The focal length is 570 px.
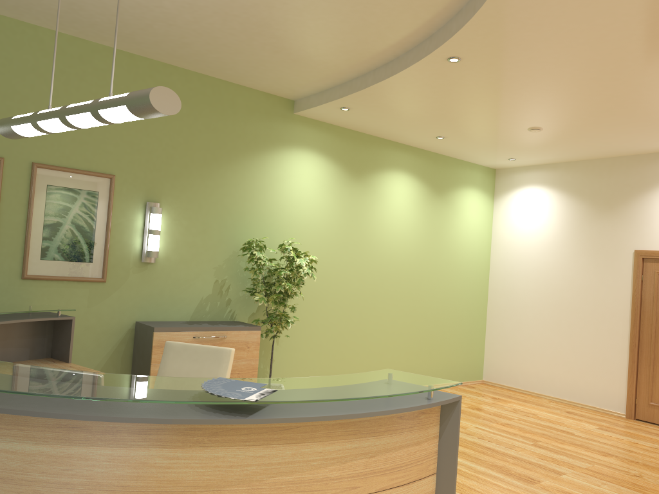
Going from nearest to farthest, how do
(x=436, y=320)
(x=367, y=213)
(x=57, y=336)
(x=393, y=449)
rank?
(x=393, y=449), (x=57, y=336), (x=367, y=213), (x=436, y=320)

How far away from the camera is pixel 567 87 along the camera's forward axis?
16.5 feet

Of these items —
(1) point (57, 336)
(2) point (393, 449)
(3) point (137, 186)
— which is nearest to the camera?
(2) point (393, 449)

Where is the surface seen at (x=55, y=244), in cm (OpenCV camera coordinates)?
(-240, -2, 499)

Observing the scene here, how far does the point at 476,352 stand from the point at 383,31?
5.70 m

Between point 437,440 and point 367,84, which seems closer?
point 437,440

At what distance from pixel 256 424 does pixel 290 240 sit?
4.04m

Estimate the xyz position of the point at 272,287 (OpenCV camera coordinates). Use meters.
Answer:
(-0.62, 0.44, 6.21)

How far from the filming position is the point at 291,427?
2.10 m

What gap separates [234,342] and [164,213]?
1444 millimetres

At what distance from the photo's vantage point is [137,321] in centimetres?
546

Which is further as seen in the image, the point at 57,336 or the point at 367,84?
the point at 367,84

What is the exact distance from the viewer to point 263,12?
4.30 meters

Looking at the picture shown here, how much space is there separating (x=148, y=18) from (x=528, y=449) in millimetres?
5162

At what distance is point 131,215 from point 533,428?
483cm

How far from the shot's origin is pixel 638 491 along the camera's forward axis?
4.60 m

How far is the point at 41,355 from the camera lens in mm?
4628

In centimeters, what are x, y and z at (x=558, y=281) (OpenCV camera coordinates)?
(322, 48, 802)

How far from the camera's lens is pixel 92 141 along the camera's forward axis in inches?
204

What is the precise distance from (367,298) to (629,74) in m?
3.91

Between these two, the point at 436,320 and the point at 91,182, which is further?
the point at 436,320

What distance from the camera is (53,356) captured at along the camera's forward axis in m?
4.67

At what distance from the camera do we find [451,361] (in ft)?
27.5
